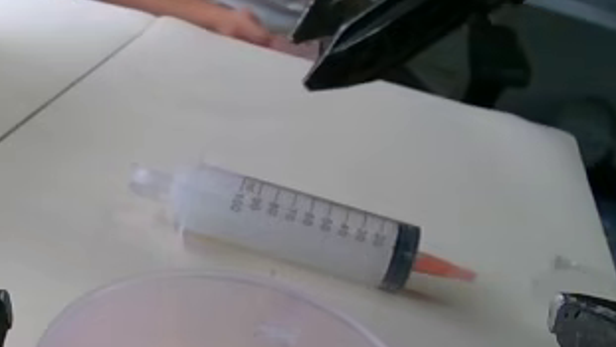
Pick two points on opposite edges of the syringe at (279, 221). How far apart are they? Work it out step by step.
True size ≈ 19.1 cm
Edge pixels: (131, 178), (471, 279)
Apparent size = √((471 - 131)² + (279 - 178)²) = 355 px
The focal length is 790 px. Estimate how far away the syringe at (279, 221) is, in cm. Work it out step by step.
Distance from the camera = focal length × true size / apparent size = 790 × 19.1 / 355 = 42.5 cm
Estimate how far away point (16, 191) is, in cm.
42.5
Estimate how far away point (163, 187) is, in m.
0.434
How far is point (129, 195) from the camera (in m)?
0.444
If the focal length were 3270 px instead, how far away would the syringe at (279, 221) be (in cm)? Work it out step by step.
Distance from the camera = focal length × true size / apparent size = 3270 × 19.1 / 355 = 175.9 cm
